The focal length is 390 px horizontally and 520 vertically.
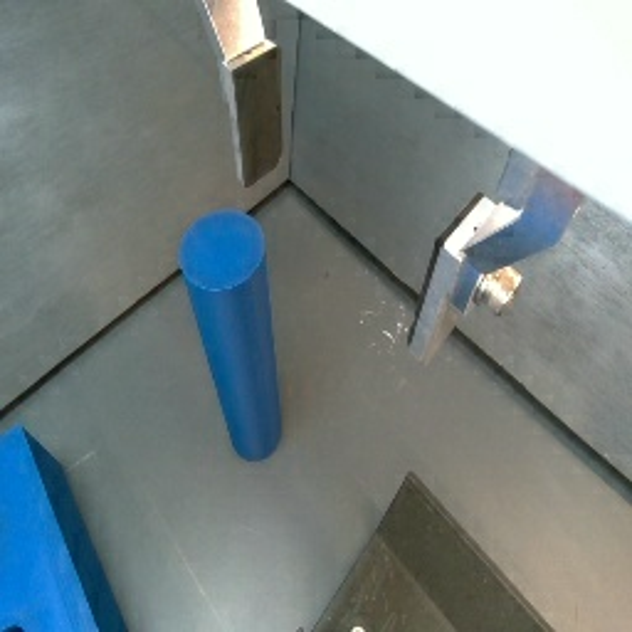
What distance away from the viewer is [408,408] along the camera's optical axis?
31.0cm

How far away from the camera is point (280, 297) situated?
363 mm

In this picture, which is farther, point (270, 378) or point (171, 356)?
point (171, 356)

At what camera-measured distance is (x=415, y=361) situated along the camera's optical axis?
1.085 feet

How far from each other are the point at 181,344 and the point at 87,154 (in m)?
0.144

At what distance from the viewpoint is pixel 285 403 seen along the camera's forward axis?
0.312m

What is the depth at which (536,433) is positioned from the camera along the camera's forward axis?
0.301 metres

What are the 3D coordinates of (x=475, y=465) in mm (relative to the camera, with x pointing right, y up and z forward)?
(125, -83, 289)

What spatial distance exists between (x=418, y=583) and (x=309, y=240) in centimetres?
25.2

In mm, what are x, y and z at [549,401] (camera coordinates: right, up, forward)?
(187, -48, 297)

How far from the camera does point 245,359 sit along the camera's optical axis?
20.8 centimetres

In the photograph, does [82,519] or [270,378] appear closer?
[270,378]

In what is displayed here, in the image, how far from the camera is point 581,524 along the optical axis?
0.882 feet

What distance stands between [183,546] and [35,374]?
0.546 ft

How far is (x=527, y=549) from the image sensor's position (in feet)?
0.858

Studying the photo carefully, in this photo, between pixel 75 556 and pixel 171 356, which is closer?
pixel 75 556

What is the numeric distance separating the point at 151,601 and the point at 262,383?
131mm

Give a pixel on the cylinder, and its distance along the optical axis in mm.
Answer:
[230,334], 192 mm
